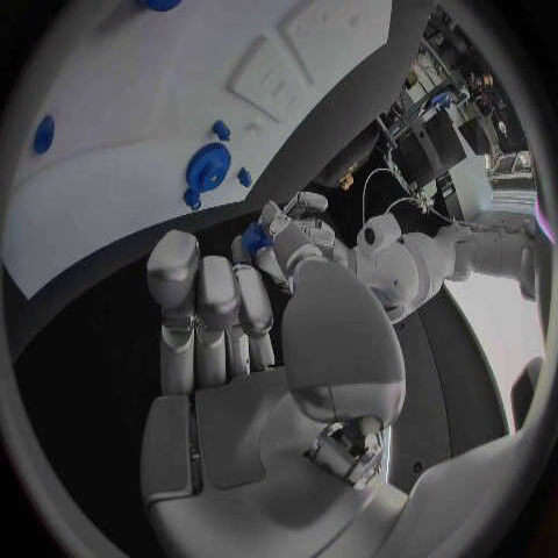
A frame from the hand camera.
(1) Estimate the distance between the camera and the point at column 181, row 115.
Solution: approximately 94 millimeters
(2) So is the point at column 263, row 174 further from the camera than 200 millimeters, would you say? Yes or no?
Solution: yes
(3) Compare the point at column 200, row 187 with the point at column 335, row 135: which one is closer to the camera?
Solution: the point at column 200, row 187
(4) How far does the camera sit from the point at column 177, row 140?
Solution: approximately 111 millimeters
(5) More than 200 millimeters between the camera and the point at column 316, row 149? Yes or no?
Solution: yes
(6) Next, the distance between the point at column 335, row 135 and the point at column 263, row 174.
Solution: approximately 246 millimeters
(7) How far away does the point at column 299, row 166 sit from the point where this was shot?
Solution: approximately 402 millimeters
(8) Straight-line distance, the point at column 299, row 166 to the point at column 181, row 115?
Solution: approximately 370 millimeters
